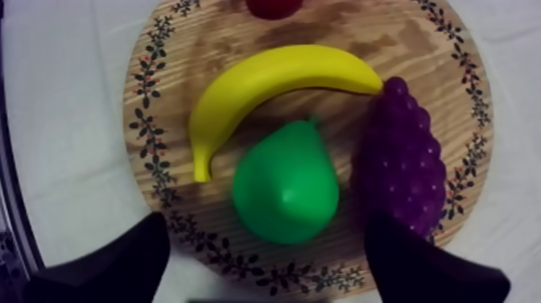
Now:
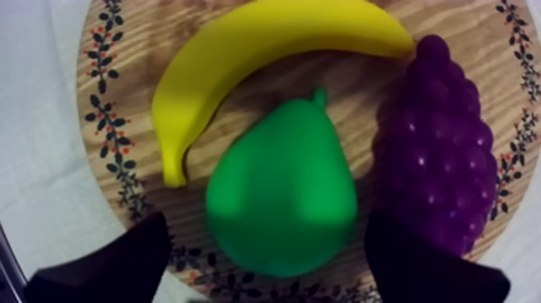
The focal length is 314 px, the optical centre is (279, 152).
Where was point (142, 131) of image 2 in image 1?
[176, 140]
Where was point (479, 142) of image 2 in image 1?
[429, 150]
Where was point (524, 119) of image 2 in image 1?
[474, 140]
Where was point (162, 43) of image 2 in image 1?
[196, 74]
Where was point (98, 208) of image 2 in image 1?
[130, 201]
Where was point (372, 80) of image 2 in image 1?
[351, 110]
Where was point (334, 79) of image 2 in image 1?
[323, 109]
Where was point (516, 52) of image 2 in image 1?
[467, 89]
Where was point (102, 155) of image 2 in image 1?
[142, 156]
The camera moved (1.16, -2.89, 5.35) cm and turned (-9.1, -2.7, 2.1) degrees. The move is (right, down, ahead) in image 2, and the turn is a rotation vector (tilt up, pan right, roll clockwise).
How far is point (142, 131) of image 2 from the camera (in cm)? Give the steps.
Same point in image 1: (176, 140)
Lens distortion: too large to triangulate
Estimated depth ≈ 15.9 cm
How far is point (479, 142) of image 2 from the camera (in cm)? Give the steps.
Same point in image 1: (429, 150)
Lens distortion: too large to triangulate
Estimated depth ≈ 12.1 cm
